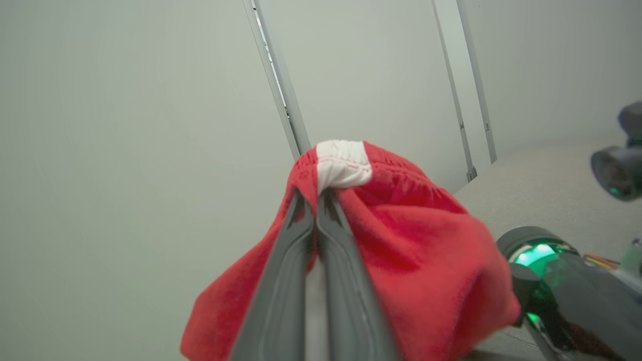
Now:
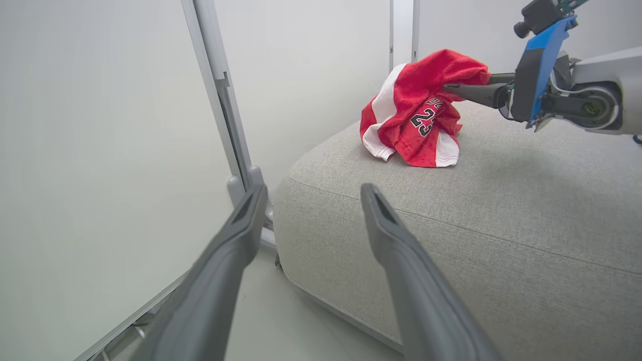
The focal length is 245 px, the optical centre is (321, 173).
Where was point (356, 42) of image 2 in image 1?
[424, 132]
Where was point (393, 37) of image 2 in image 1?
[462, 114]
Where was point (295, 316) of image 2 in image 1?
out of view
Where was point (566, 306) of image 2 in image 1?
out of view
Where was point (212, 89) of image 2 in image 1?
hidden
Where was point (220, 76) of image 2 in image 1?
hidden
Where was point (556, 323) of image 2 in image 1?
out of view
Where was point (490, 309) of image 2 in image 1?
out of view
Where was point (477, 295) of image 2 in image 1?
out of view
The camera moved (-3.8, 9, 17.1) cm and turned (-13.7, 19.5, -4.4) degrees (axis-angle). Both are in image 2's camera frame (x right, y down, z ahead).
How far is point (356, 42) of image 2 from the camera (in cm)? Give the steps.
Match in image 1: (424, 132)
Lens distortion: small
Corrected for the turn = (424, 132) rotated by (13.7, -19.5, 4.4) degrees = (343, 79)
Parallax in y = 79 - 42 = 37 px
Pixels from centre = 79 - 173 = -94 px
Depth = (focal length × move down - pixels from centre × move ahead) / parallax = (245 × 9 - (-94) × 17.1) / 37 = (2205 - (-1607.4)) / 37 = 3812.4 / 37 = 103.0 cm
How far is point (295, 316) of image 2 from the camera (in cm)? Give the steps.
Match in image 1: out of view, so can't triangulate
Depth by eye ≈ 54.1 cm
